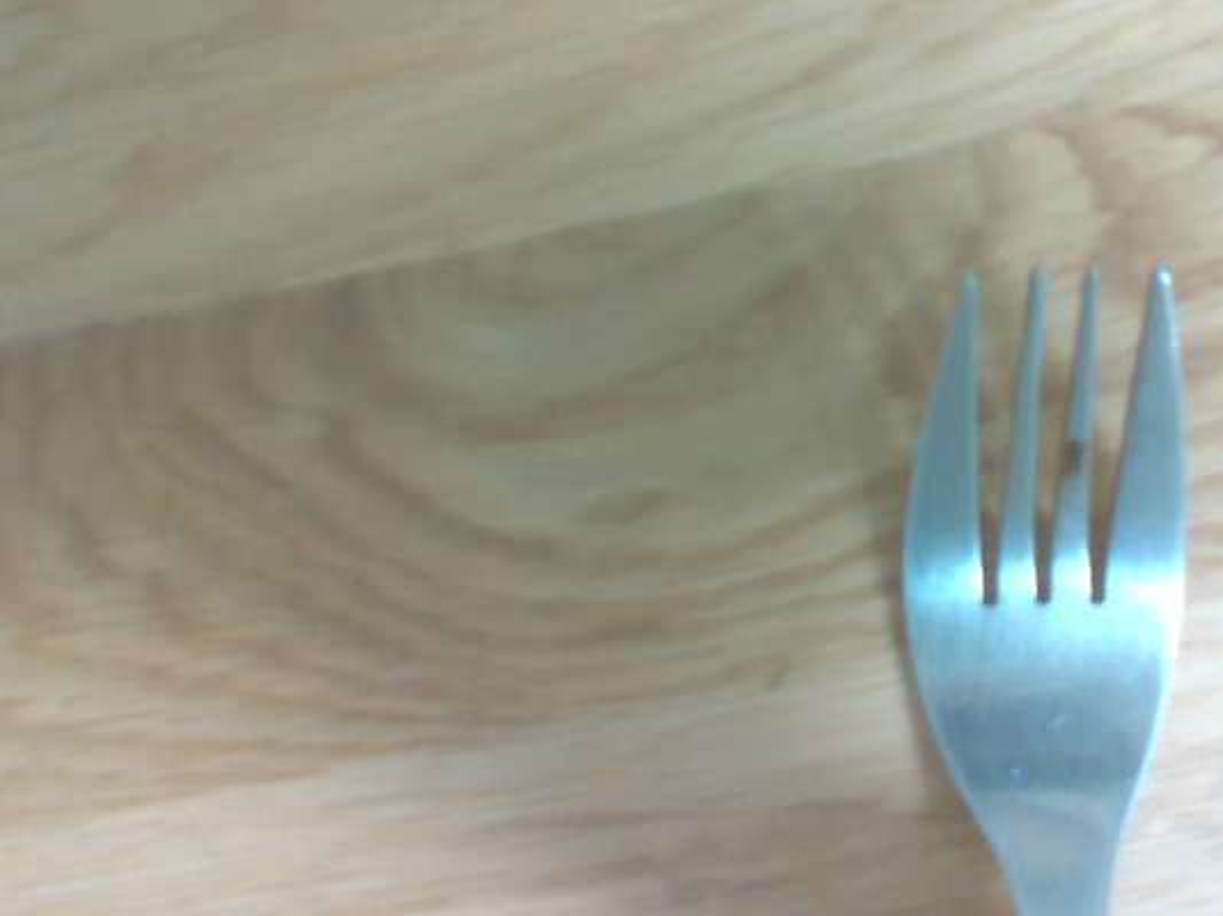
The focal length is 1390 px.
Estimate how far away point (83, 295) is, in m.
0.147
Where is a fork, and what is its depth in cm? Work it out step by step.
Position in the image: (1047, 666)
Opposite edges: (907, 611), (1180, 611)
Apparent size = 1180 - 907 = 273 px
Real size ≈ 2.7 cm
Distance from the camera = focal length * real size / apparent size = 1390 * 2.7 / 273 = 13.7 cm
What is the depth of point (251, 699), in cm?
14.8
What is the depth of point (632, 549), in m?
0.146
